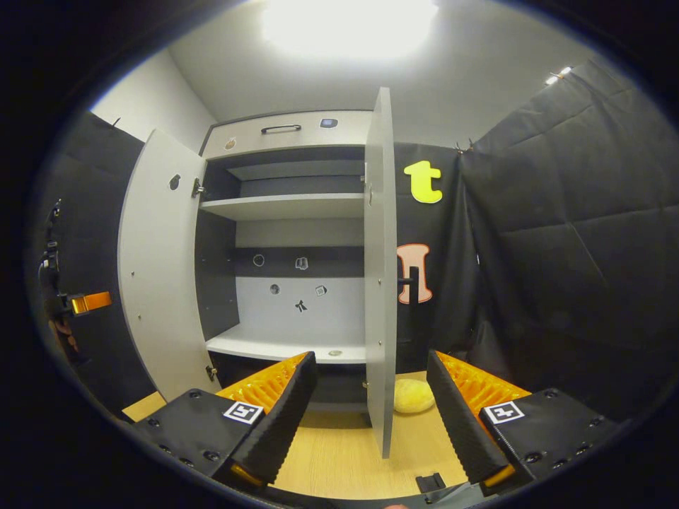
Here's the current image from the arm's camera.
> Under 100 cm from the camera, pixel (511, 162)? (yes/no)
Yes.
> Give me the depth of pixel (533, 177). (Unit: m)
Looks like 0.512 m.
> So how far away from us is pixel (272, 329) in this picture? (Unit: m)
Somewhere near 0.771 m.
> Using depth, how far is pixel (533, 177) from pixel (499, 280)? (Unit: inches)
I'd say 19.7 in.
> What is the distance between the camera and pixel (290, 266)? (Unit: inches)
It's roughly 31.8 in from the lens.
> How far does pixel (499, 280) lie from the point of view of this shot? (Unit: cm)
I'd estimate 76.9 cm.
